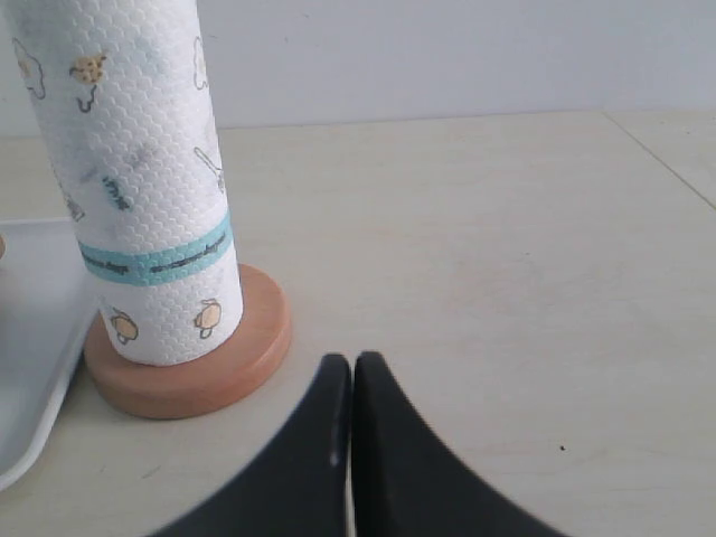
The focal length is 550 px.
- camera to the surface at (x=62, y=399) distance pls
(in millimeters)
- 324 mm from the camera.
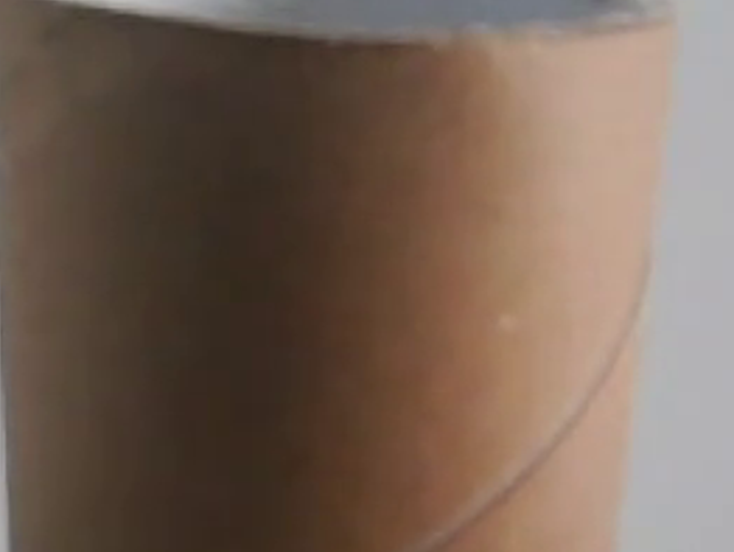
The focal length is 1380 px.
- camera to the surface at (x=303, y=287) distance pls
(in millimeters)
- 83 mm from the camera.
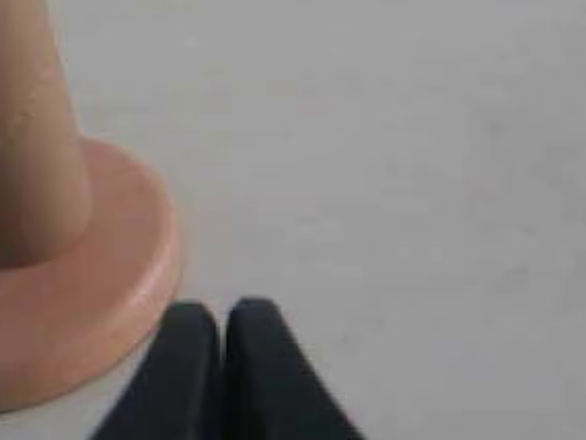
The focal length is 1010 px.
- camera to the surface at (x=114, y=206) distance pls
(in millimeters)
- 376 mm from the camera.
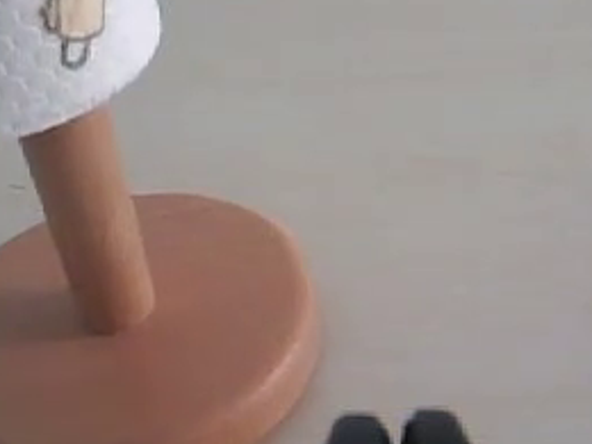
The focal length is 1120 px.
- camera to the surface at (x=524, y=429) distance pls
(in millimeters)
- 349 mm from the camera.
